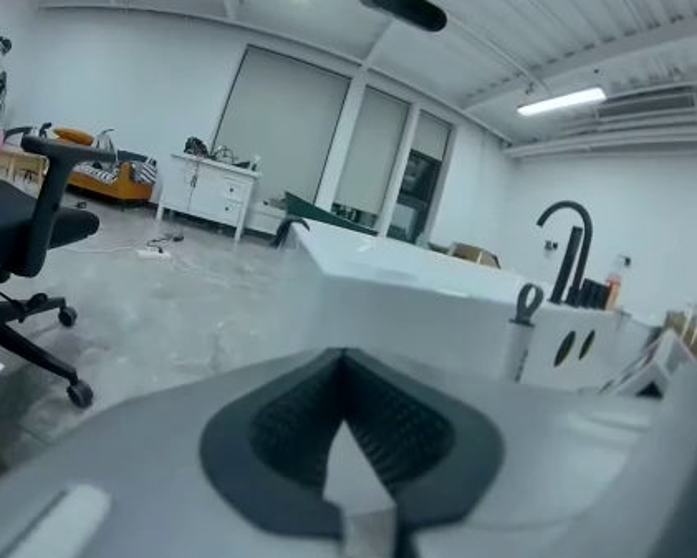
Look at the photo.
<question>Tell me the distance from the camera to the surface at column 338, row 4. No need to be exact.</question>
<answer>It's 159 centimeters away.</answer>
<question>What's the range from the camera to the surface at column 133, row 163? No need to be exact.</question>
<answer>The camera is 182 centimeters from the surface at column 133, row 163.</answer>
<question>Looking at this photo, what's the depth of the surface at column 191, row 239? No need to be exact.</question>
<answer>Looks like 197 centimeters.</answer>
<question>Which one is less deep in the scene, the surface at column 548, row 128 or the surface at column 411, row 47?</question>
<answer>The surface at column 411, row 47.</answer>
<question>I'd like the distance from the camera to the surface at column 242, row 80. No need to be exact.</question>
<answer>The camera is 232 centimeters from the surface at column 242, row 80.</answer>
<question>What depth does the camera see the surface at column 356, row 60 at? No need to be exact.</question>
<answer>Estimated at 236 centimeters.</answer>
